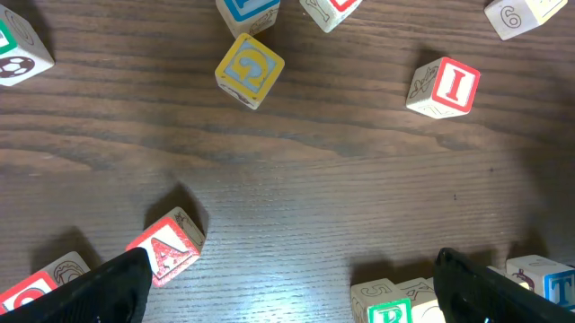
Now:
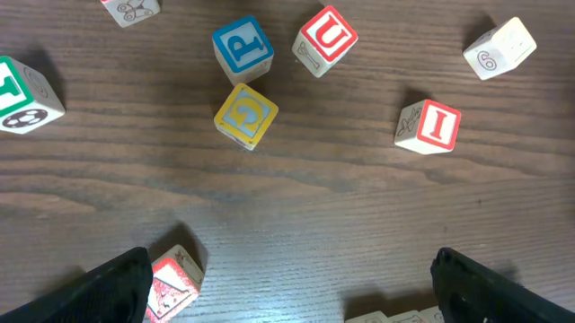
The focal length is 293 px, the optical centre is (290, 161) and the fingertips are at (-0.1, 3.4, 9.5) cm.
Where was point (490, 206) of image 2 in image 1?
[503, 175]
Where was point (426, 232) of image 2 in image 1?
[435, 200]
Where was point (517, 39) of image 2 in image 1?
out of view
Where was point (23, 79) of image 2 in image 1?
[4, 21]
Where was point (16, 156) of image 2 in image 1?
[4, 110]
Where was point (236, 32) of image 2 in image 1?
out of view
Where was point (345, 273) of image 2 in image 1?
[351, 240]
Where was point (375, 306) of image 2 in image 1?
[381, 273]
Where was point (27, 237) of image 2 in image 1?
[20, 195]
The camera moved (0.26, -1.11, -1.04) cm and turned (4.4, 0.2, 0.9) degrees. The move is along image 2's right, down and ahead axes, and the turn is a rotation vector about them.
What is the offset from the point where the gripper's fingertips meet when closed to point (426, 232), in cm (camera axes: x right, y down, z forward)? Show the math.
Match in image 1: (435, 200)
Lens distortion: small
Corrected for the turn = (435, 200) rotated by (-4.4, -0.2, -0.9) degrees = (436, 221)
Disparity in y = 221 - 232 = -11 px
Pixels from centre = 221 - 161 = 60 px
Depth = (focal length * move down - pixels from centre * move ahead) / disparity = (293 * (-1.11) - 60 * (-1.04)) / (-11) = (-325.23 - (-62.4)) / (-11) = -262.83 / (-11) = 23.9 cm
Right of the camera = (x - centre x) * depth / focal length = (426 - 290) * 23.9 / 293 = 11.1 cm
Down from the camera = (y - centre y) * depth / focal length = (232 - 161) * 23.9 / 293 = 5.8 cm
From the fingertips = (right, down, depth) - fingertips = (11.1, 5.8, 23.9) - (-0.1, 3.4, 9.5) = (11.2, 2.4, 14.4) cm
Between the fingers? no
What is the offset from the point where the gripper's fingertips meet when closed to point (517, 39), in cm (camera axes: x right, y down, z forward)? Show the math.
Match in image 1: out of view, so can't triangulate
Depth: about 21.7 cm
Right of the camera: about 17.0 cm
Down from the camera: about -9.2 cm
From the fingertips = (right, down, depth) - fingertips = (17.0, -9.2, 21.7) - (-0.1, 3.4, 9.5) = (17.1, -12.6, 12.2) cm
Between the fingers? no
